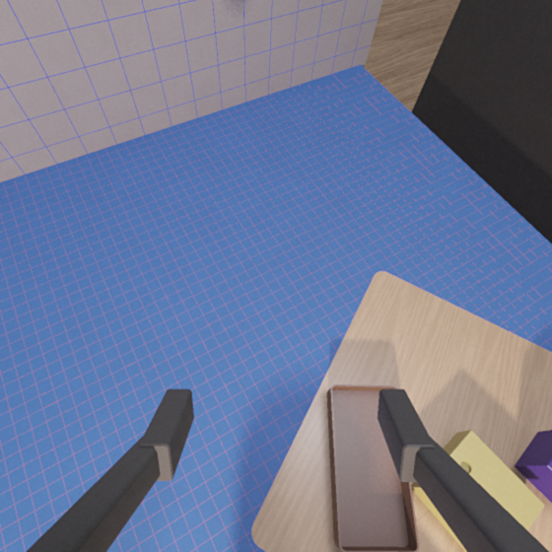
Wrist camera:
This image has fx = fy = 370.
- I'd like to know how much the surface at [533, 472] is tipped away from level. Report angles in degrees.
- Around 90 deg.
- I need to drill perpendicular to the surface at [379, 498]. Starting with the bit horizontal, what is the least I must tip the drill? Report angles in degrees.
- Around 90 deg.
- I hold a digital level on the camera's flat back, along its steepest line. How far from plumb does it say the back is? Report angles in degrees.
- Around 62 deg.
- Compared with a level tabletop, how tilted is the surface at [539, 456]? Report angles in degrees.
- Around 90 deg.
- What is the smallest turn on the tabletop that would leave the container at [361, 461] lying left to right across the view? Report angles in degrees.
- Around 89 deg.
